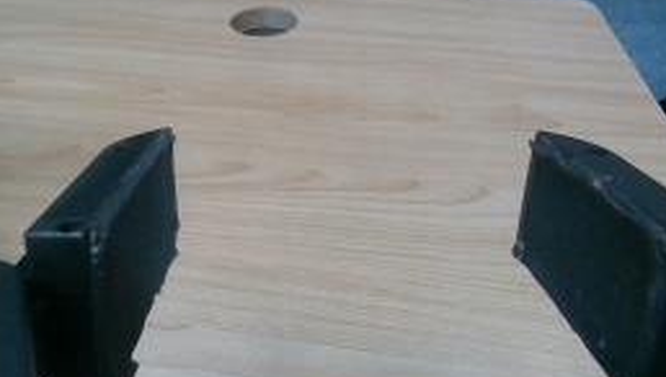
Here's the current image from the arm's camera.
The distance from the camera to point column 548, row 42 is 39 cm.
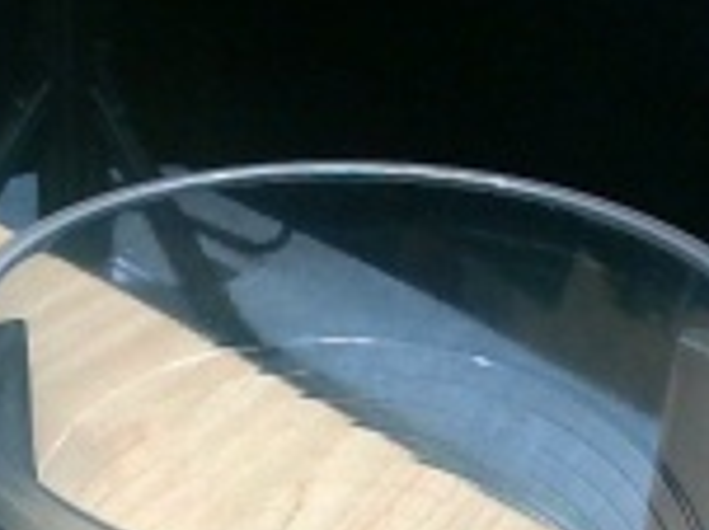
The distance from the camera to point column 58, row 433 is 10 cm.
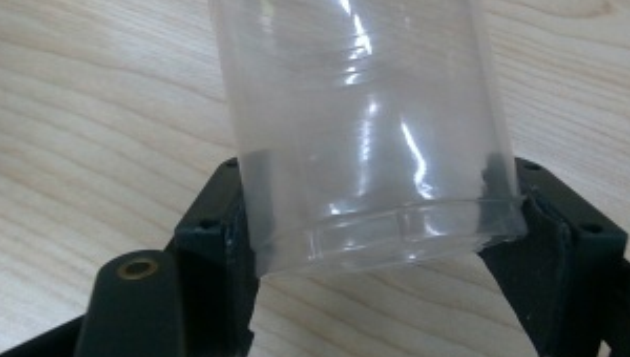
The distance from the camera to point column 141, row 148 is 16 cm.
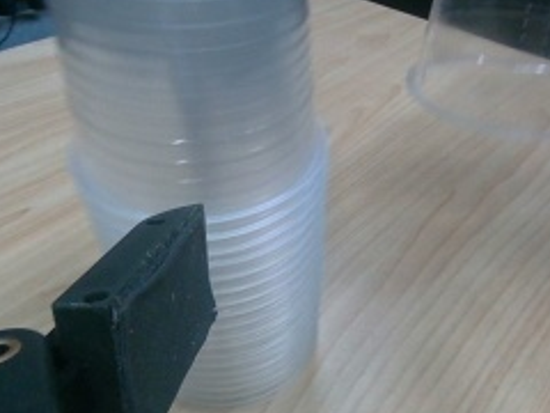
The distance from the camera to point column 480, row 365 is 19 cm.
